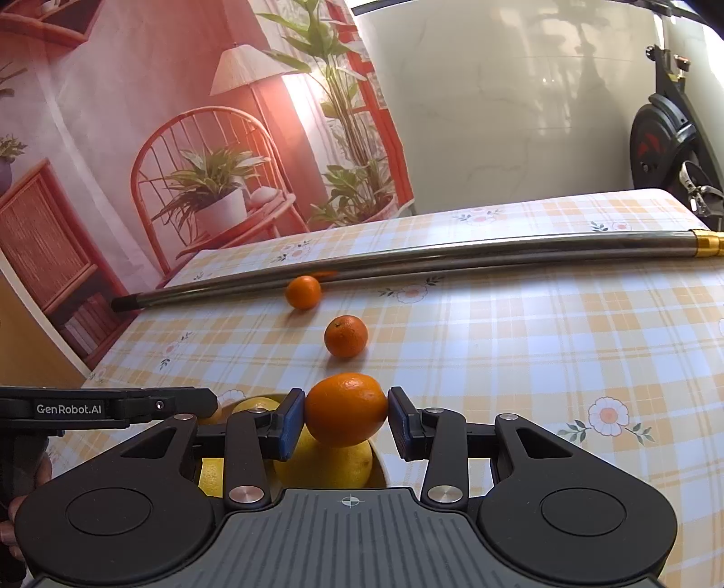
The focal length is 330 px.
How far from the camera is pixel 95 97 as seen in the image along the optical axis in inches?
18.96

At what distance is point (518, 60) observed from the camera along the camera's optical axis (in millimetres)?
866

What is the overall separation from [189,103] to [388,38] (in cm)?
81.3

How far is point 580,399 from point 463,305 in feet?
0.459

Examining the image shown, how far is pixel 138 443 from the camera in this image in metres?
0.070

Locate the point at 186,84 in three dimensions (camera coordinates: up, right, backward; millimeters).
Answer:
(569, -392, -615)

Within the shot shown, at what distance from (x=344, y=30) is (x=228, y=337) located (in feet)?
3.521

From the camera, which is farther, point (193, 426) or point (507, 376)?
point (507, 376)

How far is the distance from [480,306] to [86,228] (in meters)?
0.787

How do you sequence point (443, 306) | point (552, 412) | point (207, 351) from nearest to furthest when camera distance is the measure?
point (552, 412) < point (443, 306) < point (207, 351)

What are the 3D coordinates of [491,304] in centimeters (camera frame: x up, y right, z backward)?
(1.1, 13.0, -28.3)

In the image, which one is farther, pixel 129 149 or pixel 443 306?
pixel 129 149

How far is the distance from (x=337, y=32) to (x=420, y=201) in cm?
78.0

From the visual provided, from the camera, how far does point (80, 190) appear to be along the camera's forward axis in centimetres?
54.0

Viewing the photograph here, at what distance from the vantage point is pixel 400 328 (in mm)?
301

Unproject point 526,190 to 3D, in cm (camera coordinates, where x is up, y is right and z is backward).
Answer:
(52.9, 75.5, -120.8)

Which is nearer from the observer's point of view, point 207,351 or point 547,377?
point 547,377

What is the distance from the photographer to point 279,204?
2.956 feet

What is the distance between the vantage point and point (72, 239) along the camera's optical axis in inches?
21.98

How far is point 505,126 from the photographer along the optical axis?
106.6cm

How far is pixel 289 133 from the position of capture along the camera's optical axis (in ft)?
2.781

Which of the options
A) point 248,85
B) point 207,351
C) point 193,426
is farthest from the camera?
point 248,85

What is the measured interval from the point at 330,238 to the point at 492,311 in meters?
0.301
